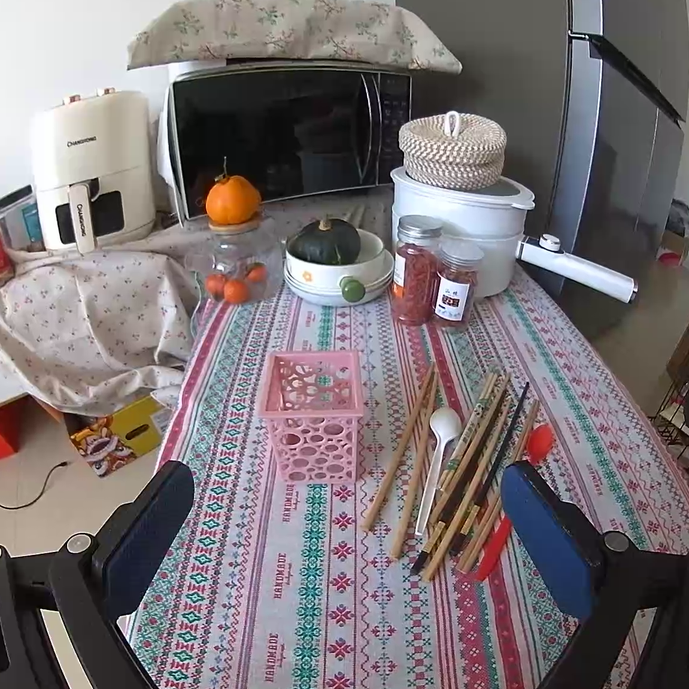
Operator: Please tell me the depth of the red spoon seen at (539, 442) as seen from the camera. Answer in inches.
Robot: That's 13 inches.
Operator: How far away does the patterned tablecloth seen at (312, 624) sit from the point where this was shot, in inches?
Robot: Roughly 9 inches.
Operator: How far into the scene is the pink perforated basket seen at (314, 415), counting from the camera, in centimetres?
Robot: 26 centimetres.
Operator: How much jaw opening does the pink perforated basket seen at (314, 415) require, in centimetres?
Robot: That'd be about 7 centimetres.
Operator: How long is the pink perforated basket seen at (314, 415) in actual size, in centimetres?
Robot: Estimated 12 centimetres.
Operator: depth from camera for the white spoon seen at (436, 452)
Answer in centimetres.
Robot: 35 centimetres, roughly.
